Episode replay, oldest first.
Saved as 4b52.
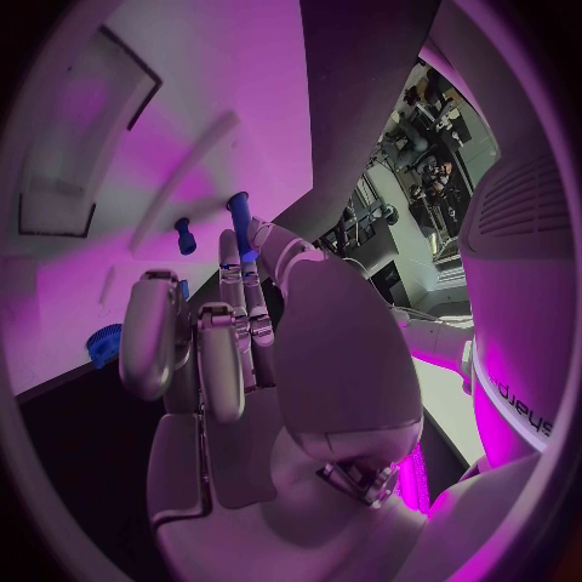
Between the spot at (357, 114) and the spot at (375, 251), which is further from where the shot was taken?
the spot at (375, 251)
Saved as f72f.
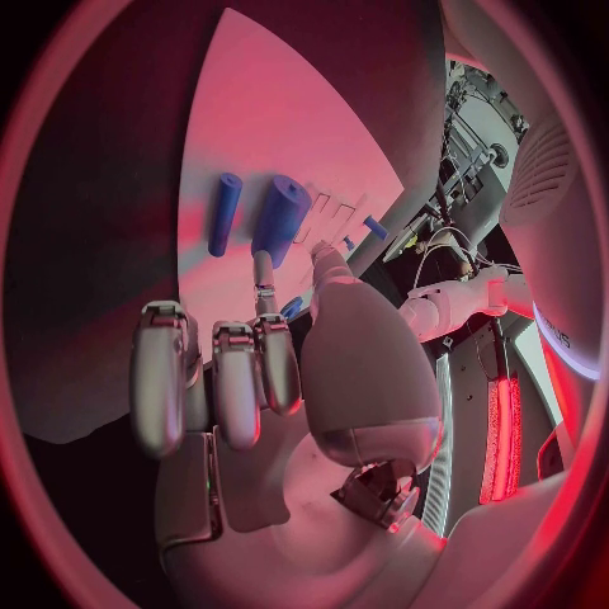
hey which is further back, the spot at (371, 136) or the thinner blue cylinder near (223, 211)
the spot at (371, 136)
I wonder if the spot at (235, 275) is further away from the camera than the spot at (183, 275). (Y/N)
Y
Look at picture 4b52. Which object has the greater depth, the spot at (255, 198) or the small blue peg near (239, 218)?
the spot at (255, 198)
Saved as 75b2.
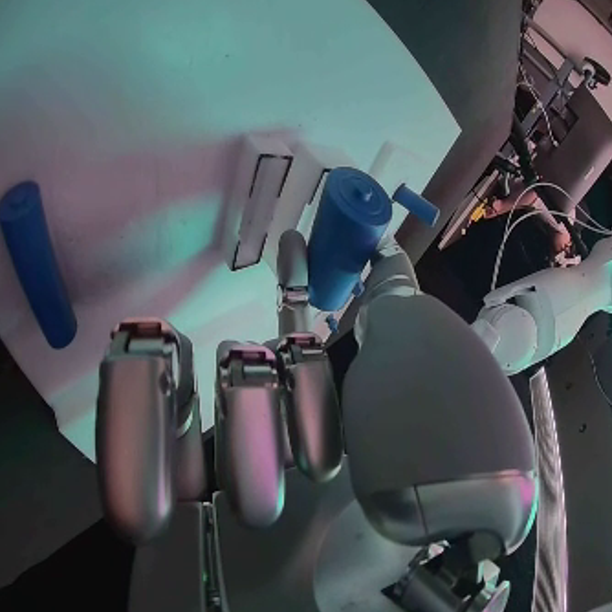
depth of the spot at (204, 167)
roughly 9.1 cm
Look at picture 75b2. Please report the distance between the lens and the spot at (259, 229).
roughly 12.2 cm
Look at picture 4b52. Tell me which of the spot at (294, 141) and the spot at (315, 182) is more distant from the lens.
the spot at (315, 182)
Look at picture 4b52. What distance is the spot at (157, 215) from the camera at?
roughly 8.3 cm
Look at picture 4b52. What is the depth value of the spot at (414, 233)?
roughly 246.9 cm
